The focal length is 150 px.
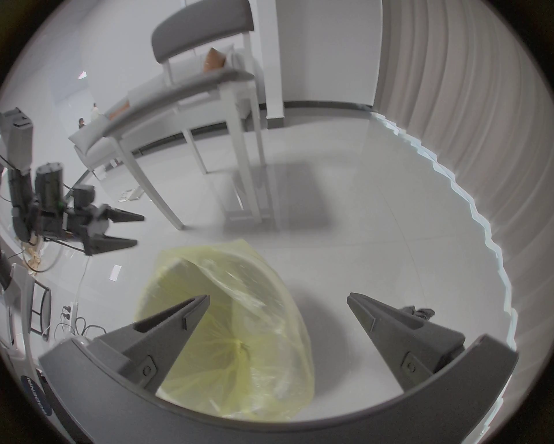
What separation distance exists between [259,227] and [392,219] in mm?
505

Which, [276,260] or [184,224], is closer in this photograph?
[276,260]

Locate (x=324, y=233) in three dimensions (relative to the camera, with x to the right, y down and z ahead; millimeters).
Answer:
(157, 34, 483)

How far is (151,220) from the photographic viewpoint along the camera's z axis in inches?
23.26

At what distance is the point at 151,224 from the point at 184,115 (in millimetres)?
580

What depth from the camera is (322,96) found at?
1372 millimetres

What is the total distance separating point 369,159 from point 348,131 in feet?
1.432

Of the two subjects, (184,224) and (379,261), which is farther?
(184,224)

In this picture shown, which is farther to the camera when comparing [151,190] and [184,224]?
[184,224]

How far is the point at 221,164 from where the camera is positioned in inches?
32.01

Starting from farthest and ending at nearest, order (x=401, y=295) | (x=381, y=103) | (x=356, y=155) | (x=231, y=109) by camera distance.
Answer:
1. (x=381, y=103)
2. (x=356, y=155)
3. (x=401, y=295)
4. (x=231, y=109)

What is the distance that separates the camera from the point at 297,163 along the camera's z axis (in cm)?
74.6

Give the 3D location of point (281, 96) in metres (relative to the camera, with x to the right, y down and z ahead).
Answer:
(0.033, -0.928, 0.898)

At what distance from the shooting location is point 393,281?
0.358m

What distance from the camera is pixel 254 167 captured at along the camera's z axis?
0.763m

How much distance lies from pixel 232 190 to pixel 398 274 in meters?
0.713

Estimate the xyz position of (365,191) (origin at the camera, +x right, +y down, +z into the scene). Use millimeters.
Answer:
(385, -135, 585)

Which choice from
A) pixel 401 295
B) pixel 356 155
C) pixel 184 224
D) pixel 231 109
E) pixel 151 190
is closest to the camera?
pixel 231 109

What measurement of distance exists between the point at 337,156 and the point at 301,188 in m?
0.352

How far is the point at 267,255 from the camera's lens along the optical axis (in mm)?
453

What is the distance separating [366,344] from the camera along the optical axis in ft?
0.899

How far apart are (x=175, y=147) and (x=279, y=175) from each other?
1165 millimetres

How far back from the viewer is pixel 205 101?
21.7 centimetres
